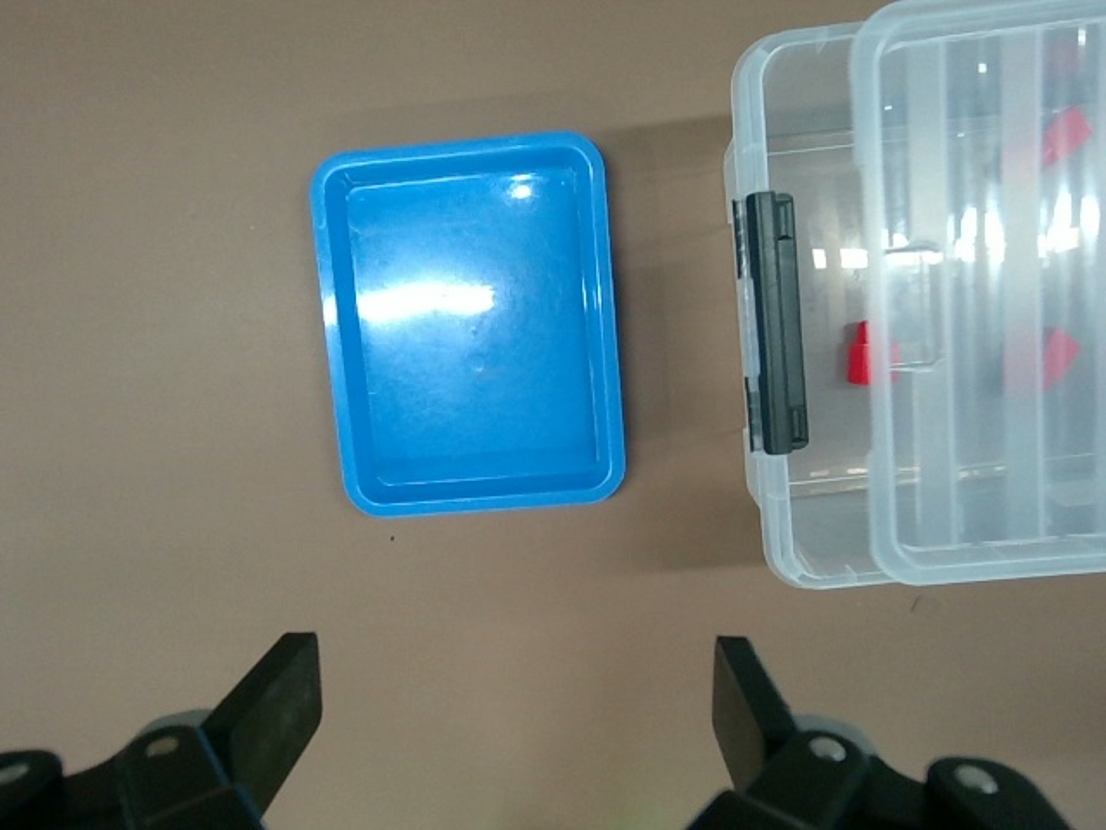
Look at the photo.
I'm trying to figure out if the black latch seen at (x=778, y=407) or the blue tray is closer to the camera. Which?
The black latch.
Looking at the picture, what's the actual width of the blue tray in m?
0.263 m.
